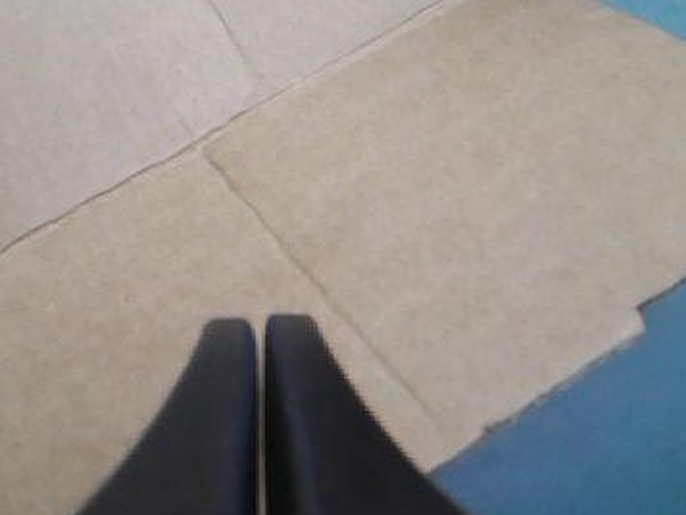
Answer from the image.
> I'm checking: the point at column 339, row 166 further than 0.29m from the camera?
No
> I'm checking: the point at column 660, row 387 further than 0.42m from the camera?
No
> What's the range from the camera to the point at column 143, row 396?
0.202m
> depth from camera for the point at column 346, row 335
0.208m
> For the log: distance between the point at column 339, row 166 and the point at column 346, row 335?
0.038m
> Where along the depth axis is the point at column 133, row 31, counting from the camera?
0.215m
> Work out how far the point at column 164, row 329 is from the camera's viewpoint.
0.205m
